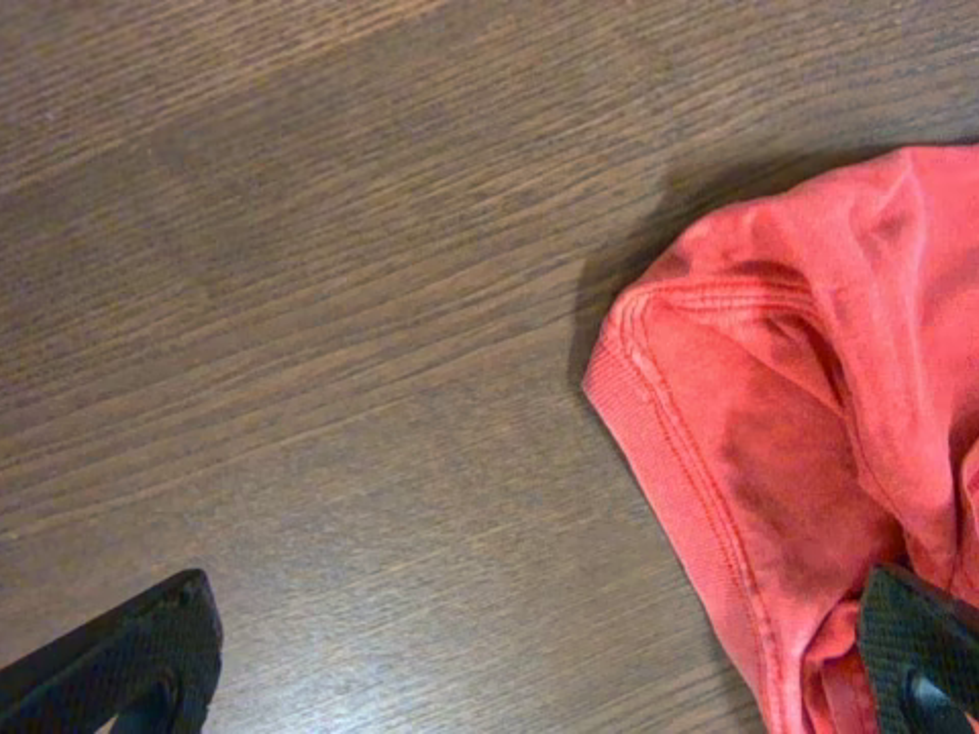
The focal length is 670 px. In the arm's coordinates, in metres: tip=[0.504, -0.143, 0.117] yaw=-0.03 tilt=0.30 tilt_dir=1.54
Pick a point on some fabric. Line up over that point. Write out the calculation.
Fabric: pixel (890, 386)
Spot straight below the gripper: (541, 415)
Error right in the image ~ 0.102 m
Error up in the image ~ 0.014 m
Image right, in the arm's axes = (cos(yaw), sin(yaw)) = (cos(-0.03), sin(-0.03)) = (1.000, -0.030)
Image up, in the arm's axes = (-sin(yaw), cos(yaw)) = (0.030, 1.000)
Move = error right * image right + error up * image up = 0.102 * (1.000, -0.030) + 0.014 * (0.030, 1.000) = (0.102, 0.011) m
Target = tip + move = (0.504, -0.143) + (0.102, 0.011) = (0.606, -0.132) m
Length of the move = sqrt(0.102**2 + 0.011**2) = 0.103 m
Lined up before moving (within 0.02 m)? 0.103 >= 0.02, so no
